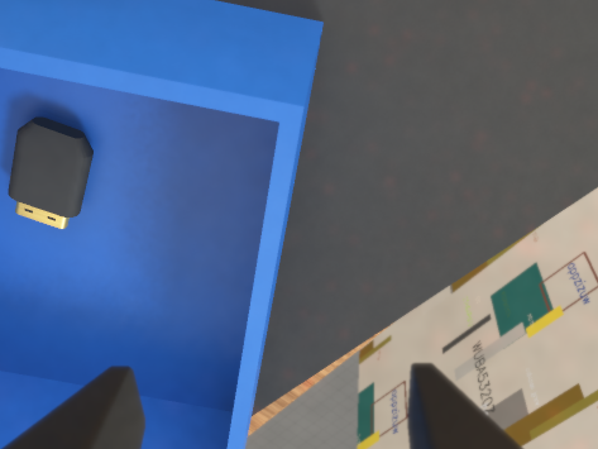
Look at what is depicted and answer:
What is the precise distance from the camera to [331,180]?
246 millimetres

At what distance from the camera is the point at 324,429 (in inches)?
50.11

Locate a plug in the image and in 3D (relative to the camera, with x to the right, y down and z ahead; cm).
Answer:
[49,171], at (-8.9, -1.9, 24.1)

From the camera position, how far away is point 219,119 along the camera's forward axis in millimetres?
234

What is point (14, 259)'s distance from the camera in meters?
0.277

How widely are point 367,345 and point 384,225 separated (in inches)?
24.85

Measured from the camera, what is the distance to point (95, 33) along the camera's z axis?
0.564ft

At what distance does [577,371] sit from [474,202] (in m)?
0.373

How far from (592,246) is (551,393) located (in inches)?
6.16

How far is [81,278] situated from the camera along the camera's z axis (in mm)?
279

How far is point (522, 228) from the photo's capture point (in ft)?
0.819

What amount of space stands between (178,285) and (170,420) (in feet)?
0.229

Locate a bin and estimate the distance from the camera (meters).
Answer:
[134,225], 0.262 meters

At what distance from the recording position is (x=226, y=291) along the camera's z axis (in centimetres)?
27.6

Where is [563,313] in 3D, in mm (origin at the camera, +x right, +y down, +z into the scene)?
(243, 81, 607)

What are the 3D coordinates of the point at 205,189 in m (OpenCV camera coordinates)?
(-0.035, -0.013, 0.250)
